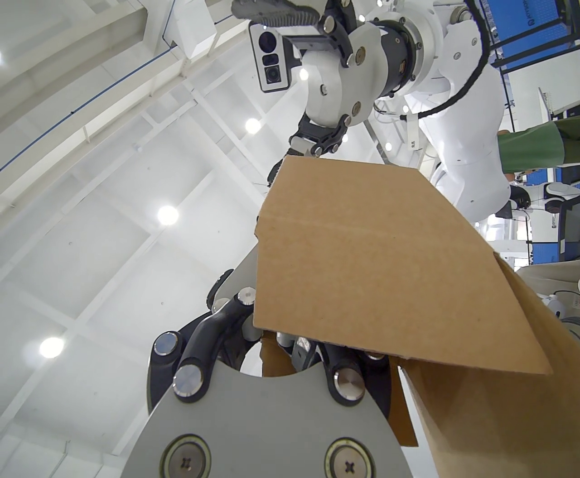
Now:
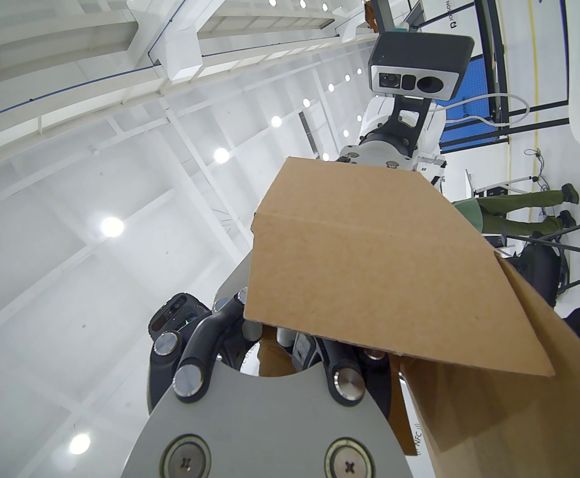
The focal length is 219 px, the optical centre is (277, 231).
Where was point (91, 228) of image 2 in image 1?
[150, 219]
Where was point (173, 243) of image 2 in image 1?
[223, 221]
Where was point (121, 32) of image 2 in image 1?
[133, 23]
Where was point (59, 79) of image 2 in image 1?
[91, 86]
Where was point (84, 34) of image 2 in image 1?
[100, 34]
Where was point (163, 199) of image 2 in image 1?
[207, 181]
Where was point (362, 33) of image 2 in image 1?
out of view
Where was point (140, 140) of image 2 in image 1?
[175, 128]
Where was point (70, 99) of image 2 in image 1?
[105, 102]
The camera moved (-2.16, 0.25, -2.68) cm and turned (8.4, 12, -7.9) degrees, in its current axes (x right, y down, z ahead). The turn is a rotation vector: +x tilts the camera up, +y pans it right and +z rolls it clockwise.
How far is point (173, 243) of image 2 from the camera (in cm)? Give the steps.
Match in image 1: (223, 221)
Lens distortion: small
Without the rotation = (223, 221) rotated by (-8.4, -12, 7.9) degrees = (171, 242)
Disparity in x = 171 - 173 = -2 px, too small to triangulate
Estimated depth: about 307.2 cm
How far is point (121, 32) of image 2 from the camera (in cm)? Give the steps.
Match in image 1: (133, 23)
Lens distortion: too large to triangulate
Estimated depth: about 261.7 cm
